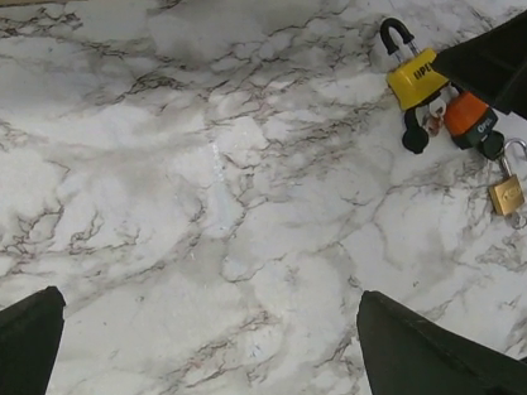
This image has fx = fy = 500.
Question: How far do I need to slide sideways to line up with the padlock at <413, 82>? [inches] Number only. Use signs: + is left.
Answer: -6.5

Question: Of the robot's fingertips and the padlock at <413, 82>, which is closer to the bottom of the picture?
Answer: the robot's fingertips

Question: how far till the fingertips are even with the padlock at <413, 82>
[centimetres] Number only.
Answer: 29.9

